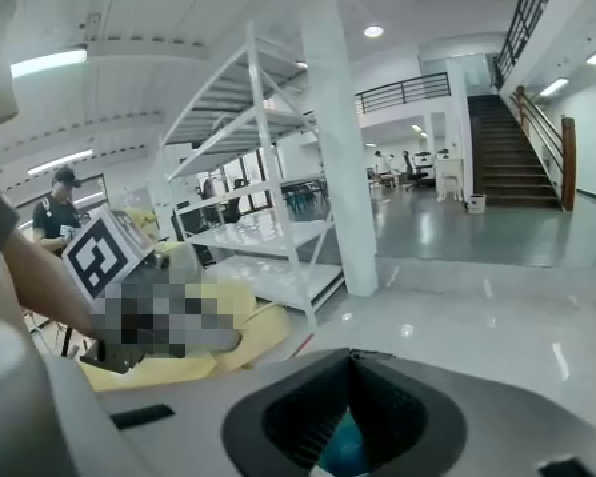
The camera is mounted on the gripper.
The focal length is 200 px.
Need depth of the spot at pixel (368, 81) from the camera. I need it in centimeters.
575.1 centimeters.
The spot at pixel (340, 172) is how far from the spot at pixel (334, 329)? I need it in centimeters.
109.7 centimeters.
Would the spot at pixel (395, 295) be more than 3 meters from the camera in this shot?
No.
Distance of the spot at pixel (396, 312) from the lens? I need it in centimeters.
123.9 centimeters.
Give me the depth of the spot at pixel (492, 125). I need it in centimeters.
276.2 centimeters.
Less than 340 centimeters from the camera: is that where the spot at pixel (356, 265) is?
Yes.
